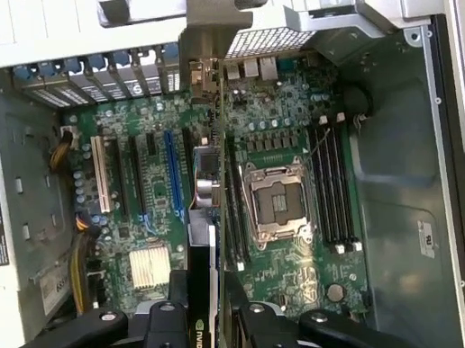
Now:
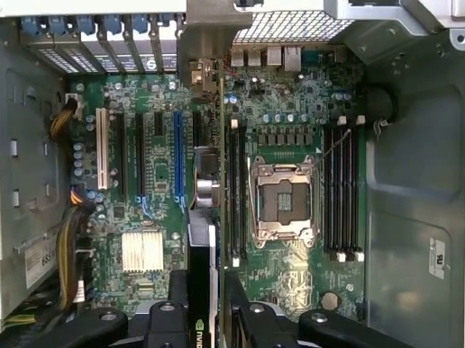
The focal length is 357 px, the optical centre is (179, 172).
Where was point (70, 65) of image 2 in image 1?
[62, 100]
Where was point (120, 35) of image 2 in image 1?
[105, 69]
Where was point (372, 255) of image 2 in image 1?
[370, 244]
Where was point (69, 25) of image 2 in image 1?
[57, 66]
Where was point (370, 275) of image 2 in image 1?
[371, 263]
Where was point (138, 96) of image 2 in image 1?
[129, 120]
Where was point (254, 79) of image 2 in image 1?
[236, 91]
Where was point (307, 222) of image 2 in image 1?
[304, 219]
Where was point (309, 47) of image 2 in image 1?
[283, 55]
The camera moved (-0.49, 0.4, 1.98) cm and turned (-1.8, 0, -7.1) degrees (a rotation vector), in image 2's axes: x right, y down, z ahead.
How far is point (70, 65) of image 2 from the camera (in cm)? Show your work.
Match in image 1: (62, 100)
Lens distortion: small
Without the rotation = (62, 100) rotated by (1.8, 0, 7.1) degrees = (72, 74)
Disparity in y = 74 - 65 = 9 px, too small to triangulate
Estimated depth ~ 34.4 cm
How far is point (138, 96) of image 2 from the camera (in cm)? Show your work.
Match in image 1: (129, 120)
Lens distortion: small
Without the rotation = (129, 120) rotated by (1.8, 0, 7.1) degrees = (136, 103)
Disparity in y = 103 - 96 = 7 px, too small to triangulate
Estimated depth ~ 38.6 cm
